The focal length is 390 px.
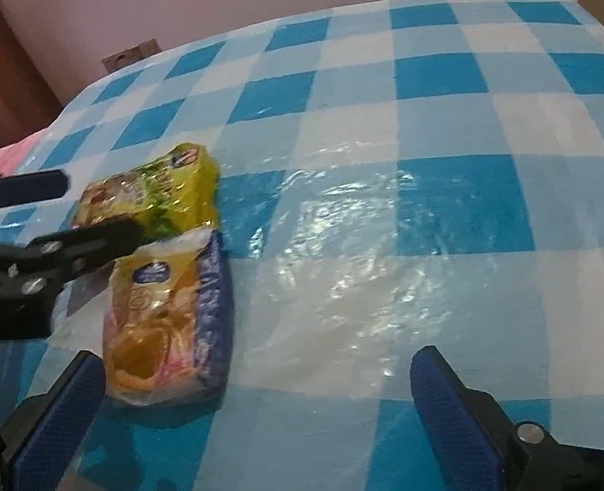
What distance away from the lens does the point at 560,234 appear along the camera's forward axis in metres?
0.134

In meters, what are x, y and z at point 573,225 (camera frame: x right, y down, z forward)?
(0.113, -0.008, 0.134)

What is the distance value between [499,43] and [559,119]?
0.099 metres

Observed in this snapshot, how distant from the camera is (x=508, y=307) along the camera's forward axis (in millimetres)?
125

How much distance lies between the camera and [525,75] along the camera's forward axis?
0.201m

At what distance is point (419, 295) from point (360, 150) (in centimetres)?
9.0

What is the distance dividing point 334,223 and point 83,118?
35.1 centimetres

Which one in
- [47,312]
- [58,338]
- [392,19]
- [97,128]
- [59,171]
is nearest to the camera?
[47,312]

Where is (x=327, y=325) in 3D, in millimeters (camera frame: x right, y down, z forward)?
(10, 29, 143)

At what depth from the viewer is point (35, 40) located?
4.856ft

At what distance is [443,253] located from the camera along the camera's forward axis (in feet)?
0.482

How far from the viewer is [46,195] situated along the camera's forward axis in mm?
206

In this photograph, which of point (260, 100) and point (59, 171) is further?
point (260, 100)

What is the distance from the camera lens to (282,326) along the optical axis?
14.8 centimetres

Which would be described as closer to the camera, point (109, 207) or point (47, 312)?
point (47, 312)

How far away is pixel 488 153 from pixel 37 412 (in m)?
0.201

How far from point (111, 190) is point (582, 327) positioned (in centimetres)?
23.3

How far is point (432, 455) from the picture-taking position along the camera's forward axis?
10.3 cm

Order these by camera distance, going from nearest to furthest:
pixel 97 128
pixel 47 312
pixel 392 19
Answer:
1. pixel 47 312
2. pixel 392 19
3. pixel 97 128

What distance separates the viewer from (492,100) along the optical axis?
0.194 m

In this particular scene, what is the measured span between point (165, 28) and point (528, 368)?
170.9cm

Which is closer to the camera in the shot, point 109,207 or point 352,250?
point 352,250

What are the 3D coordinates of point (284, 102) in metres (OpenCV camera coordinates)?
(-0.010, -0.095, 0.251)
